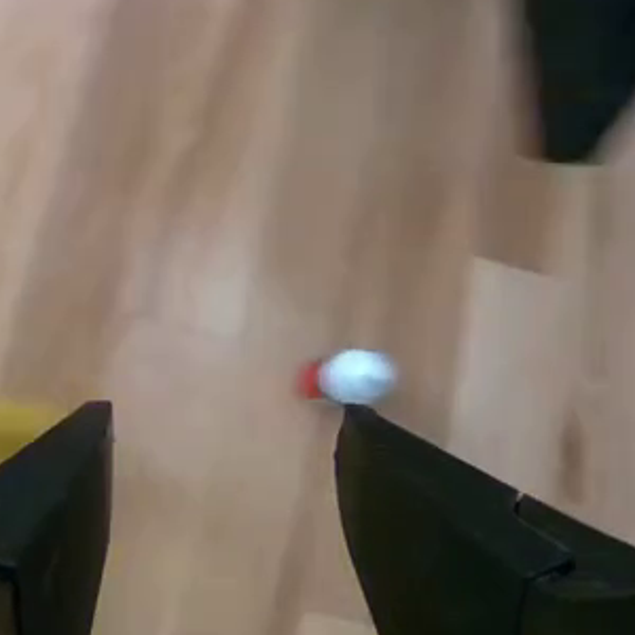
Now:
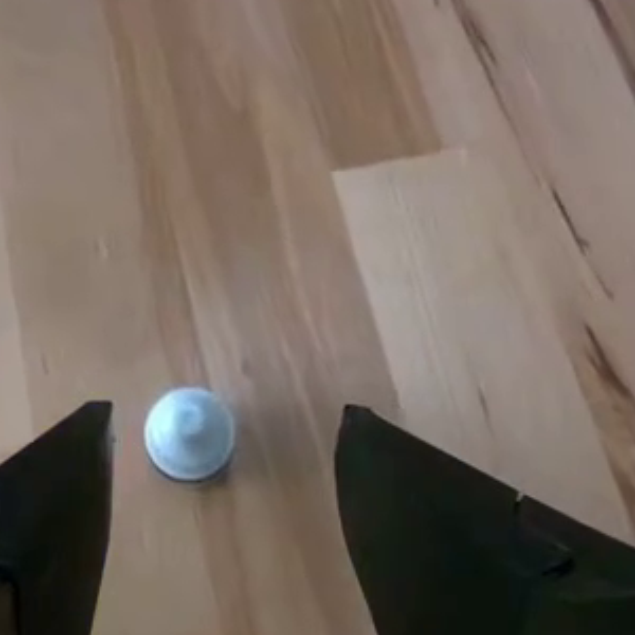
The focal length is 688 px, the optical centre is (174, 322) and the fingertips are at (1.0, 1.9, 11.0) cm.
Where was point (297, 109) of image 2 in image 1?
[472, 207]
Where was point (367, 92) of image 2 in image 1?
[518, 215]
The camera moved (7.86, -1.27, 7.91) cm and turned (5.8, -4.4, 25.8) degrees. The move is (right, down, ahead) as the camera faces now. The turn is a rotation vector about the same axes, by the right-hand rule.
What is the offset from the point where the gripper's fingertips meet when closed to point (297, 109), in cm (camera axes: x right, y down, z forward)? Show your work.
Match in image 1: (472, 207)
Lens distortion: small
Without the rotation = (472, 207) rotated by (-5.8, 4.4, -25.8) degrees = (462, 142)
Parallax in x = 462 - 297 = 165 px
Pixels from centre = 462 - 174 = 288 px
Depth = (focal length * move right - pixels from centre * move ahead) / parallax = (688 * 7.86 - 288 * 7.91) / 165 = (5407.68 - 2278.08) / 165 = 3129.6 / 165 = 19.0 cm
Right of the camera = (x - centre x) * depth / focal length = (297 - 174) * 19.0 / 688 = 3.4 cm
Down from the camera = (y - centre y) * depth / focal length = (109 - 322) * 19.0 / 688 = -5.9 cm
From the fingertips = (right, down, depth) - fingertips = (3.4, -5.9, 19.0) - (1.0, 1.9, 11.0) = (2.4, -7.8, 8.0) cm
Between the fingers? no
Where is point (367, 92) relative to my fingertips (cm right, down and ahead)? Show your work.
Match in image 1: (518, 215)
Lens distortion: small
Without the rotation = (518, 215) rotated by (-5.8, 4.4, -25.8) degrees = (508, 128)
Parallax in x = 508 - 367 = 141 px
Pixels from centre = 508 - 174 = 334 px
Depth = (focal length * move right - pixels from centre * move ahead) / parallax = (688 * 7.86 - 334 * 7.91) / 141 = (5407.68 - 2641.94) / 141 = 2765.74 / 141 = 19.6 cm
Right of the camera = (x - centre x) * depth / focal length = (367 - 174) * 19.6 / 688 = 5.5 cm
Down from the camera = (y - centre y) * depth / focal length = (92 - 322) * 19.6 / 688 = -6.6 cm
From the fingertips = (right, down, depth) - fingertips = (5.5, -6.6, 19.6) - (1.0, 1.9, 11.0) = (4.5, -8.5, 8.6) cm
Between the fingers? no
